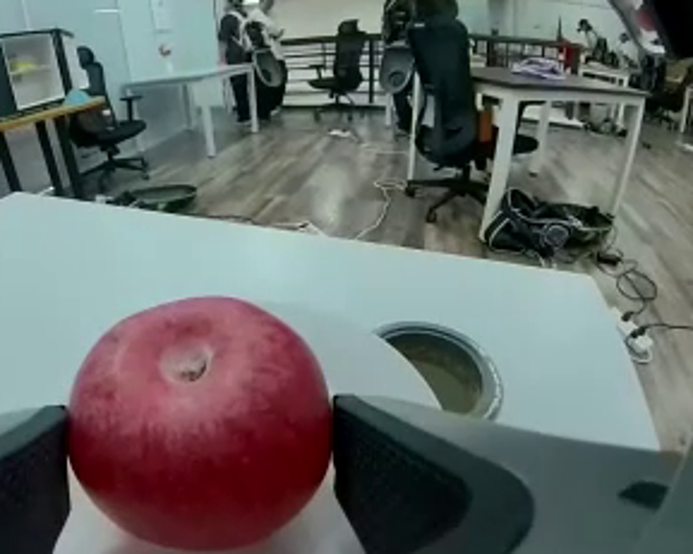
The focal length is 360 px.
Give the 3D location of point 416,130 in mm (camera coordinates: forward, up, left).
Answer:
(1991, 784, -413)

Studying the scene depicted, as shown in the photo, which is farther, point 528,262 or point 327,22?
point 327,22

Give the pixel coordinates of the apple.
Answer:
[202, 411]

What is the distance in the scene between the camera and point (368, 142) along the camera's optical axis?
3260 mm

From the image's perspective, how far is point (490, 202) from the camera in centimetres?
174.6

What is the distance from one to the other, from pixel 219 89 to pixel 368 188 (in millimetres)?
3032

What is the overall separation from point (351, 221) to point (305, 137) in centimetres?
183.1

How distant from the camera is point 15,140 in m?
1.692

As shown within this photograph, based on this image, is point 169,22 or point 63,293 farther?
point 169,22

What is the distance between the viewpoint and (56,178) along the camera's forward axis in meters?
1.901

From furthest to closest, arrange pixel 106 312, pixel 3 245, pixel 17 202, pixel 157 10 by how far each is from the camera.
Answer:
pixel 157 10, pixel 17 202, pixel 3 245, pixel 106 312

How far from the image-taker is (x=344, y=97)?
4623mm

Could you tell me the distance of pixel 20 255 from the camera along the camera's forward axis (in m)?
0.214

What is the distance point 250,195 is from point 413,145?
1044mm

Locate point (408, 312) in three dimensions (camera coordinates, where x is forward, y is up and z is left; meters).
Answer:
(0.222, -0.021, -0.036)

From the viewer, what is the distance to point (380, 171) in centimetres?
262.9

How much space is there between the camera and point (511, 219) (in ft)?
5.558

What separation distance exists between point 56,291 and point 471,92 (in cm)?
180.3
